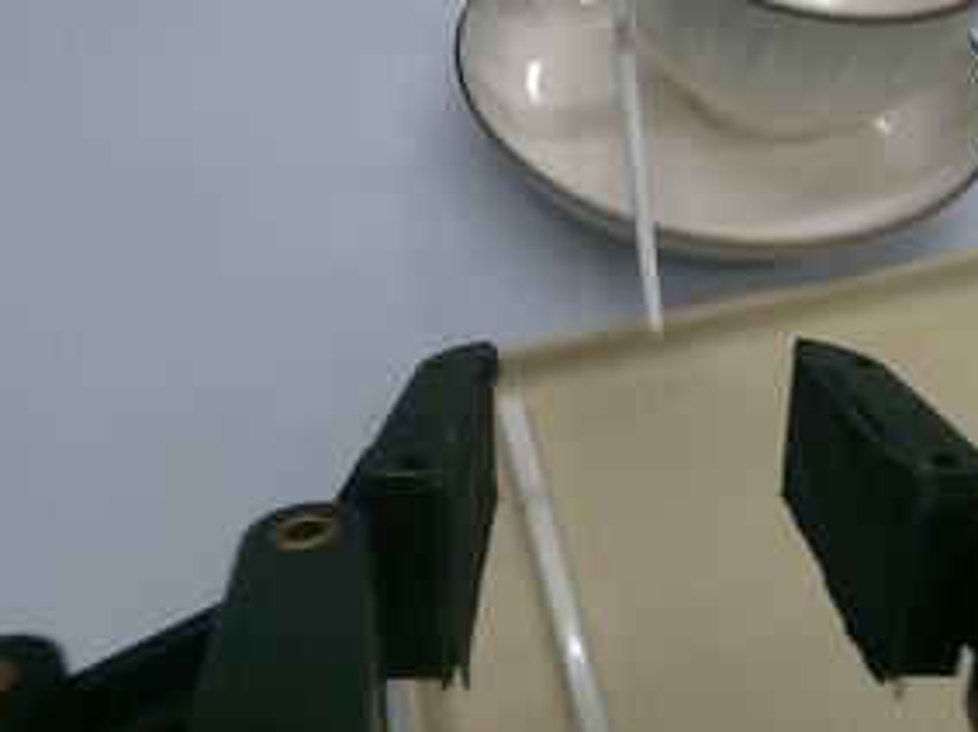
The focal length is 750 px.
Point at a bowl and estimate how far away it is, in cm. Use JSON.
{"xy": [796, 32], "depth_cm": 19.7}
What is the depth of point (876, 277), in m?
0.218
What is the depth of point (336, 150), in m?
0.260
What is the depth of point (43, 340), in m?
0.212
